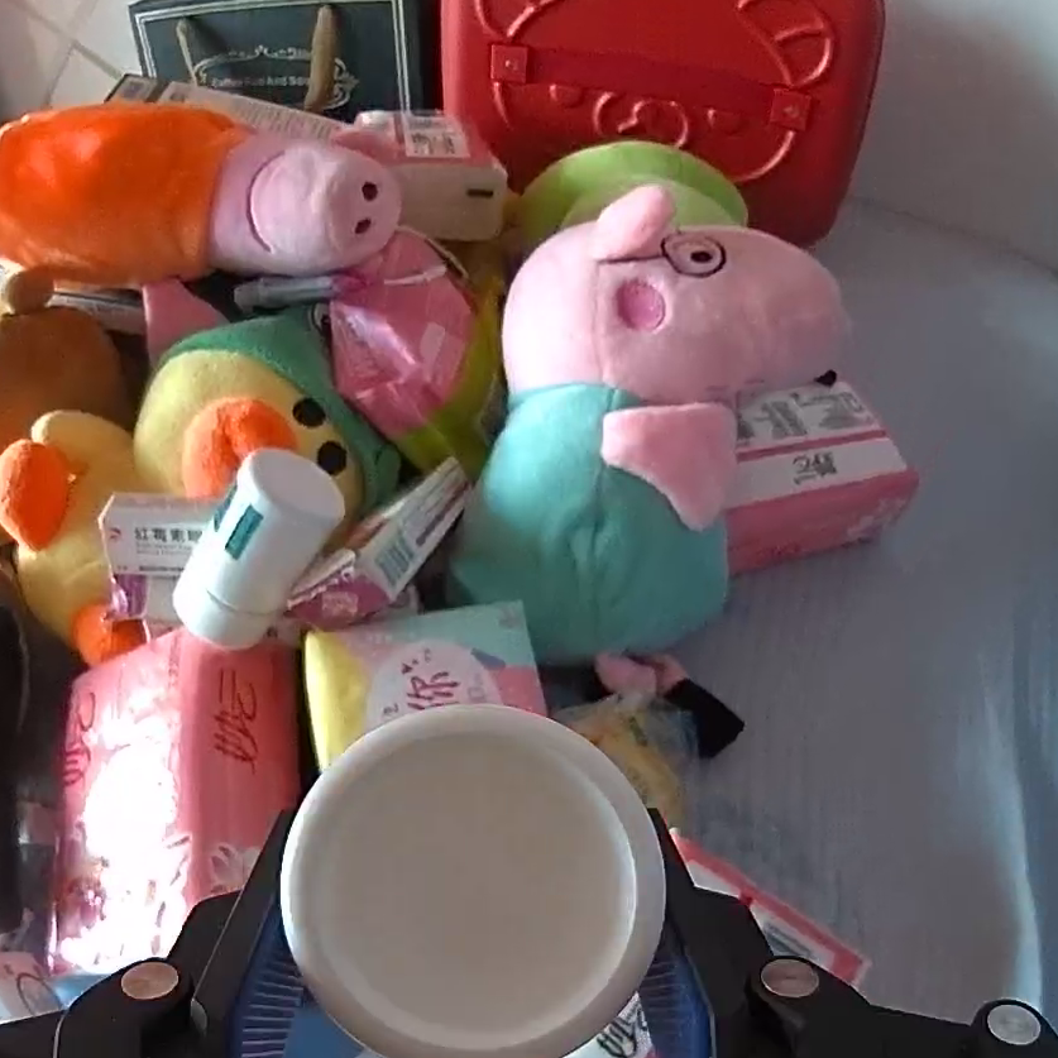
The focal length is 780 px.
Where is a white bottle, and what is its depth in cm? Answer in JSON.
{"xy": [257, 545], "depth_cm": 21.8}
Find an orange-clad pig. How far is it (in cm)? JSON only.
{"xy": [182, 192], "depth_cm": 26.6}
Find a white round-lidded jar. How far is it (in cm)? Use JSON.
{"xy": [472, 886], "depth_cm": 8.6}
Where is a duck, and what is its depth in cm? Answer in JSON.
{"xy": [234, 432], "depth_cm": 26.0}
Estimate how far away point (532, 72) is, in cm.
41.7
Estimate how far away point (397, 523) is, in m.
0.25
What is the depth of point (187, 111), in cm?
26.9
